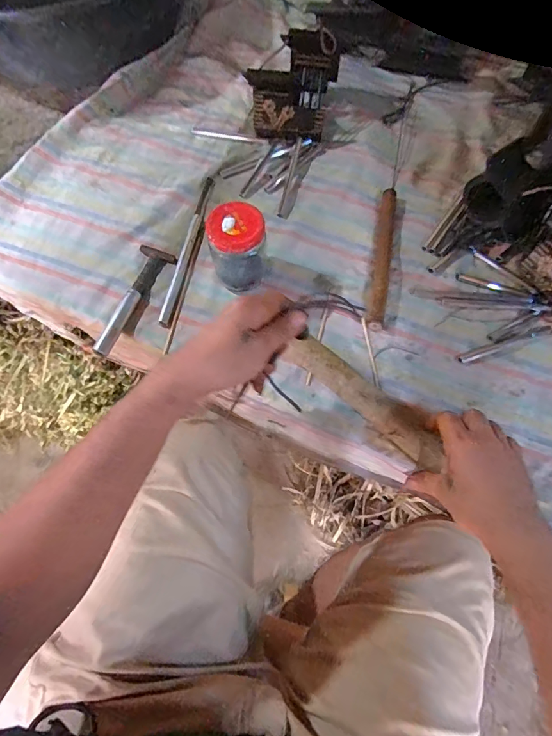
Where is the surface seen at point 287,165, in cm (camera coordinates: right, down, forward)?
(1.6, -28.7, 59.5)

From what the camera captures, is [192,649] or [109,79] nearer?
[192,649]

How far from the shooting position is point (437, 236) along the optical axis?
0.555m

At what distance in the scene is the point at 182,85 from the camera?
2.229 feet

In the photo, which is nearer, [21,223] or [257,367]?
[257,367]

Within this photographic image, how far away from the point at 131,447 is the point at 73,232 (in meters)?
0.379

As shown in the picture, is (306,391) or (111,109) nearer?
(306,391)

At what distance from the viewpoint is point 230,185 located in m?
0.597

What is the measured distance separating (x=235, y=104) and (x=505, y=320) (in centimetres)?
51.7

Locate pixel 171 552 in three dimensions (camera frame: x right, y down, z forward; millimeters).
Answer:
(-115, 203, 464)

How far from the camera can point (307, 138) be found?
0.603 m

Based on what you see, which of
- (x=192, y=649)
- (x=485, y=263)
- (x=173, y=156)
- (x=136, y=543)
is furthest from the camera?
(x=173, y=156)

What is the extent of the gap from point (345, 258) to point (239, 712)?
507mm

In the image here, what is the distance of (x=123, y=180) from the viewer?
602mm

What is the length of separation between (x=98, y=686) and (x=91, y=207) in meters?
0.564

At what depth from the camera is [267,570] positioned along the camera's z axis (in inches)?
35.21

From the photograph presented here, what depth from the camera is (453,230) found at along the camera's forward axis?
0.558 meters

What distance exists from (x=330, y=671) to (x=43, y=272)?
1.858ft

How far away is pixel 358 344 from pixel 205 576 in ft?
1.041

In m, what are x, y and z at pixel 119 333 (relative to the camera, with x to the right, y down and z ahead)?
(-0.188, -0.041, 0.506)

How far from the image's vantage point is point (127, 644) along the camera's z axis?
0.416 meters

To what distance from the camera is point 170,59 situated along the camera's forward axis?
0.685 m

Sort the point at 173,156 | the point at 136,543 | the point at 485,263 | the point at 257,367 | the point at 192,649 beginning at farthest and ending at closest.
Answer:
1. the point at 173,156
2. the point at 485,263
3. the point at 136,543
4. the point at 192,649
5. the point at 257,367
